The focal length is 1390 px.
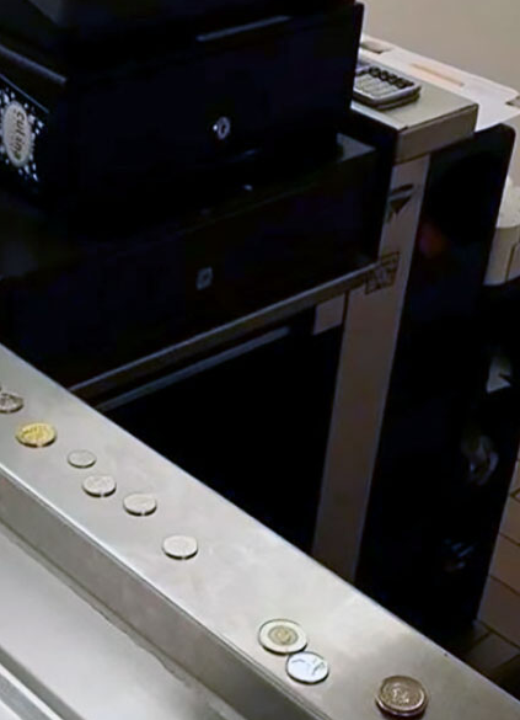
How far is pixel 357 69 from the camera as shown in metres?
1.56

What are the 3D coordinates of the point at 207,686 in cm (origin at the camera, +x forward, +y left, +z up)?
(81, 3, -19)

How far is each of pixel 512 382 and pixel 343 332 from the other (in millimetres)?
393

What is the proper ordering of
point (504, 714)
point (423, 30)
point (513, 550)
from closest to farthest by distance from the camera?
point (504, 714)
point (513, 550)
point (423, 30)

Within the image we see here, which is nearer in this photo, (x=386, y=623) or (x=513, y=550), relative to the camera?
(x=386, y=623)

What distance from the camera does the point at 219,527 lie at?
2.86ft

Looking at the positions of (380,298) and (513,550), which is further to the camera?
(513,550)

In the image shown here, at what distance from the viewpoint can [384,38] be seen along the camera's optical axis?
3145mm

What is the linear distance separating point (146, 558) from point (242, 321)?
559 mm

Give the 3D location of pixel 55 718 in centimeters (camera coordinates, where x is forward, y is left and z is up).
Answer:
(79, 12, -21)

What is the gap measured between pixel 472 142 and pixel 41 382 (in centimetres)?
75

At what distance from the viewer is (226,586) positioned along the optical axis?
2.70 feet

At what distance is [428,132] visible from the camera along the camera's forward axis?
1483 mm

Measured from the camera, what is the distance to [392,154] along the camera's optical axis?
4.78ft

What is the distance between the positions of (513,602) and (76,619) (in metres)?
1.38

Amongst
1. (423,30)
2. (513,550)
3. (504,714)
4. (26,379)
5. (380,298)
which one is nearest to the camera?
(504,714)

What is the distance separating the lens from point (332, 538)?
1724 mm

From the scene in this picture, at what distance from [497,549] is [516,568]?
0.05 metres

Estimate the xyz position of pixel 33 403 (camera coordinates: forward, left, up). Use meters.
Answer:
(0.97, 0.16, -0.03)

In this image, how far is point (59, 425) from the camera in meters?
0.95

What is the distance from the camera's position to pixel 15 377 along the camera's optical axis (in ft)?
3.29

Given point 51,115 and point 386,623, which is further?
point 51,115

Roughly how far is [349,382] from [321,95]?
0.38 meters
